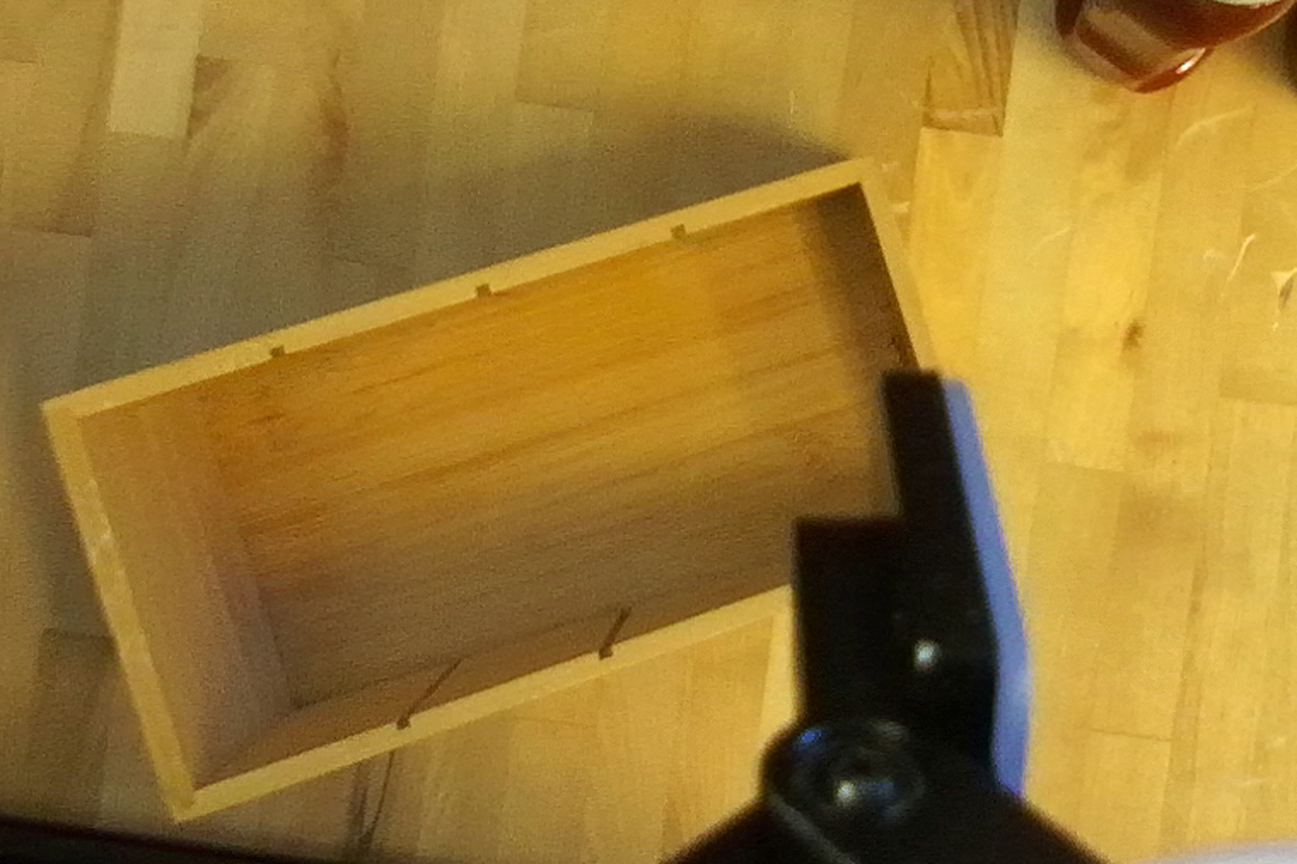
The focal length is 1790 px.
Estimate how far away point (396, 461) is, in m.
0.614
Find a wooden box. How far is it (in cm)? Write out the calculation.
Pixel: (430, 501)
Endpoints: (106, 613), (918, 363)
Span in the image = sqrt((918 - 106)^2 + (613 - 363)^2) = 850 px
Real span: about 27.0 cm
Depth = focal length * real span / span in the image = 1790 * 27.0 / 850 = 56.9 cm
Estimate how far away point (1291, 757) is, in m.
0.611
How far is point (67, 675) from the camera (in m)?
0.628
